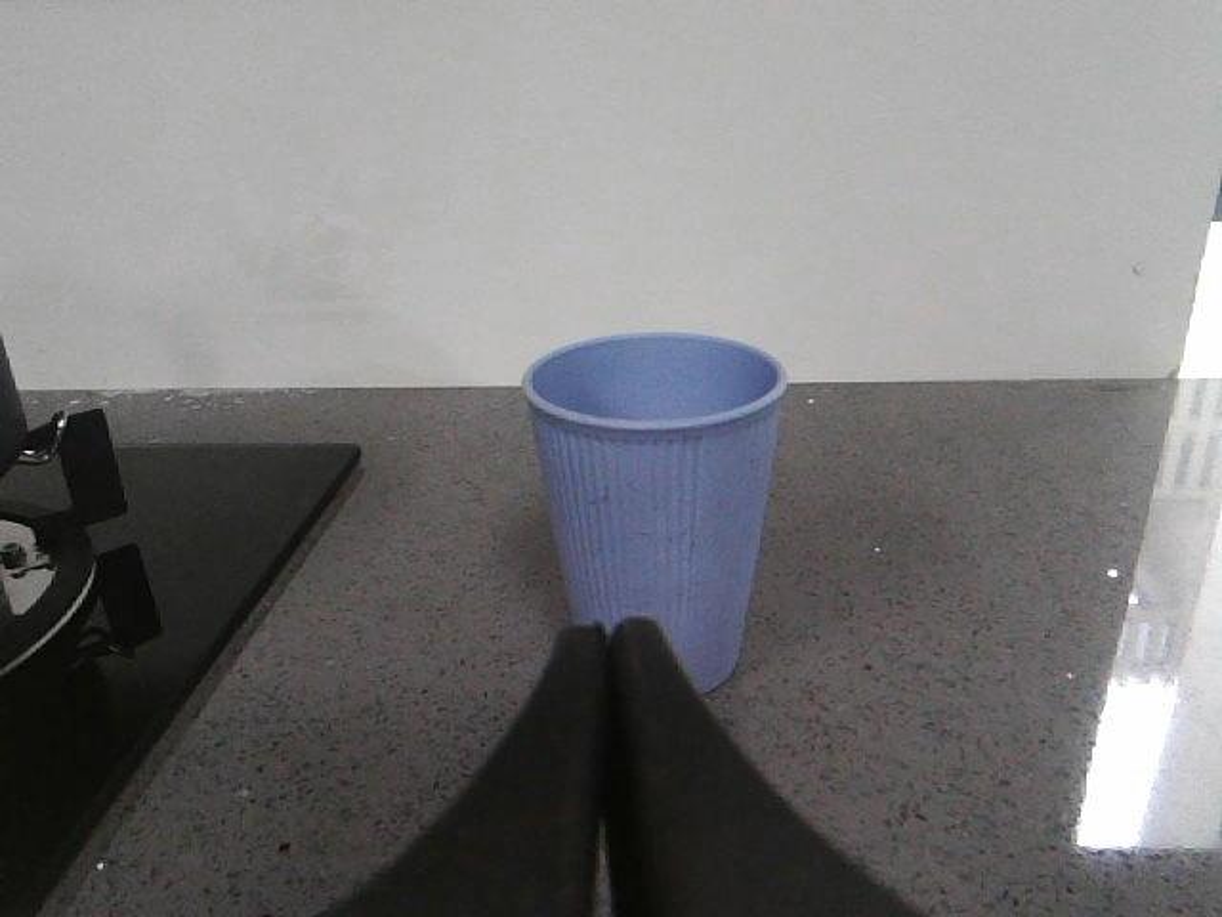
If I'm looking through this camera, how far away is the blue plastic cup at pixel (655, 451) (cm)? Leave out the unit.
25.6
